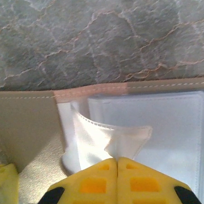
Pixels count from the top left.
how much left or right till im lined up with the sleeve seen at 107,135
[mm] 7 millimetres left
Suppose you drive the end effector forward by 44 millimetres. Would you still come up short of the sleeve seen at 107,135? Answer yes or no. no
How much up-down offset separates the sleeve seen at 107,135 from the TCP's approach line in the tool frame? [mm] 2 millimetres up
